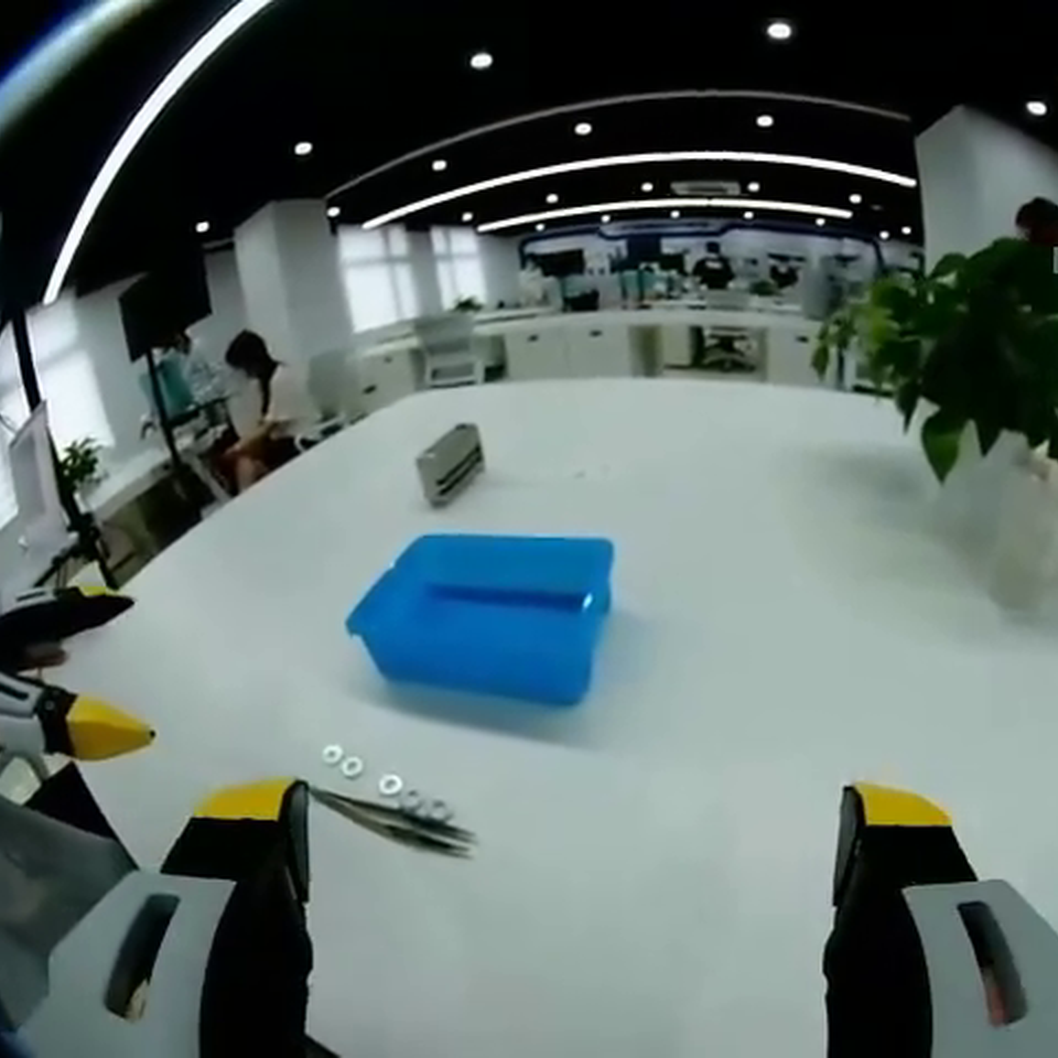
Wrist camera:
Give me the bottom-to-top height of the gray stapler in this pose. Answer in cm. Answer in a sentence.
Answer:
The gray stapler stands 6.6 cm high.
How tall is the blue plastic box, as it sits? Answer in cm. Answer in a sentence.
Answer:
The blue plastic box stands 5.3 cm high.
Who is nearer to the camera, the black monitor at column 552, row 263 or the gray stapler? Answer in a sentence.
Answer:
Between the black monitor at column 552, row 263 and the gray stapler, the one more in the foreground is the gray stapler.
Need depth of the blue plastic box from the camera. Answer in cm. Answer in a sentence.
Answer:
Looking through the camera, the blue plastic box is about 36.4 cm away.
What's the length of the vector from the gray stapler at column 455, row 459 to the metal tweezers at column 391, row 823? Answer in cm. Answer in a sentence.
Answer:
In the real scene, the gray stapler at column 455, row 459 and the metal tweezers at column 391, row 823 are separated by 43.5 cm, point to point.
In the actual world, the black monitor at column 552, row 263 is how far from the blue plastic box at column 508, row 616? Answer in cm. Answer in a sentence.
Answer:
Between the black monitor at column 552, row 263 and the blue plastic box at column 508, row 616, the distance is 581.0 cm.
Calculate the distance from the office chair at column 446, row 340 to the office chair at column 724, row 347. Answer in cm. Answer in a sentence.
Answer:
The segment joining the office chair at column 446, row 340 and the office chair at column 724, row 347 has a length of 322.7 cm.
